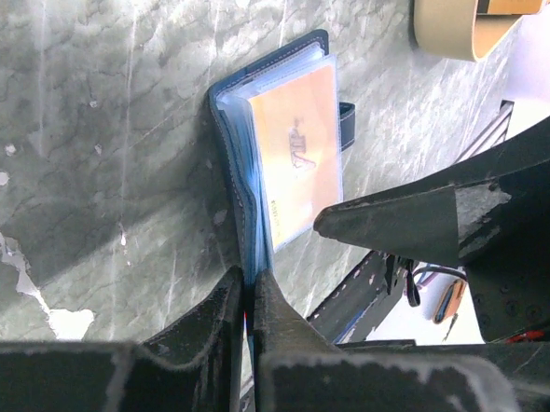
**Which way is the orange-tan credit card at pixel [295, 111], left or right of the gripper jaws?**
Right

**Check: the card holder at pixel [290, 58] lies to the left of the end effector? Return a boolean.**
False

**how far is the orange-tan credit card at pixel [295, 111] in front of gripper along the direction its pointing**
8.1 cm

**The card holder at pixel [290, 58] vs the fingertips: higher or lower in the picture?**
Higher

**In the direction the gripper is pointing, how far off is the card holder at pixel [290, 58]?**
10.0 cm

